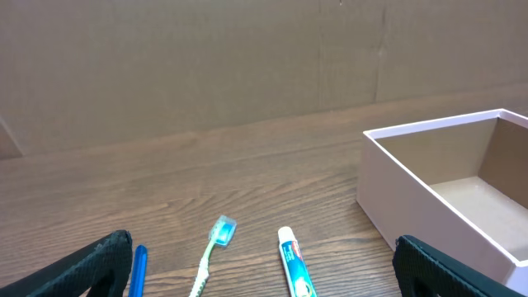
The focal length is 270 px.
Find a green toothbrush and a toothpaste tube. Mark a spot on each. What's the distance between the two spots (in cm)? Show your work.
Green toothbrush: at (203, 268), depth ≈ 27.6 cm
Toothpaste tube: at (294, 264), depth ≈ 25.9 cm
Gap in the image plane ≈ 9.4 cm
Depth gap = 27.6 − 25.9 = 1.7 cm
Distance = √(gap in the image plane² + depth gap²) = √(9.4² + 1.7²) = 9.6 cm
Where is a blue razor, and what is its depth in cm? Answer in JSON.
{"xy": [138, 271], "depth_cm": 28.1}
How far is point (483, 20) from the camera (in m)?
0.603
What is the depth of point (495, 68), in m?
0.667
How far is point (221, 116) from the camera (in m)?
0.597
